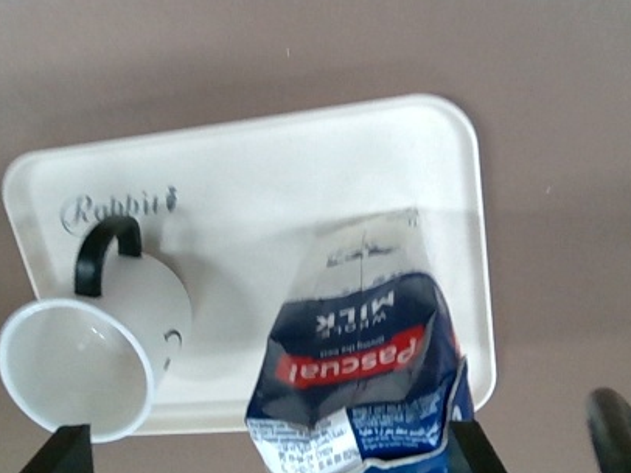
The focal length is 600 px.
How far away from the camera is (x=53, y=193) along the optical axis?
1.299ft

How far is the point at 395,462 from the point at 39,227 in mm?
315

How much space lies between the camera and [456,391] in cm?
20.3

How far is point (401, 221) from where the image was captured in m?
0.366

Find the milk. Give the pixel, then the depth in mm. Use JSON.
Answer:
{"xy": [356, 414], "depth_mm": 186}

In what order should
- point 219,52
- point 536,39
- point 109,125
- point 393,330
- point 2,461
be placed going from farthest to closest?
point 2,461
point 109,125
point 219,52
point 536,39
point 393,330

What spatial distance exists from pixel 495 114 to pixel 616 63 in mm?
69

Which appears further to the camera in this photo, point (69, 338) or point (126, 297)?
point (69, 338)

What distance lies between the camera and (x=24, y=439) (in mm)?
488

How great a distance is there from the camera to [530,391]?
1.352 ft

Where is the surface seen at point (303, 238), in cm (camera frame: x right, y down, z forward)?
(-0.7, 0.1, 38.3)

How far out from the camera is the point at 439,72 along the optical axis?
0.340 meters

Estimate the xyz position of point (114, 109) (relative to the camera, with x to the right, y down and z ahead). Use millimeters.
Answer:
(-126, -80, 373)

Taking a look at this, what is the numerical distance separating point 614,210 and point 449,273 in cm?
10.4

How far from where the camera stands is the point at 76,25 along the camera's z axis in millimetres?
357

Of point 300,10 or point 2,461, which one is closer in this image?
point 300,10

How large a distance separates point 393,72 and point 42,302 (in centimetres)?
23.5

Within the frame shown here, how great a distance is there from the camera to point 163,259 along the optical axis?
0.403 metres
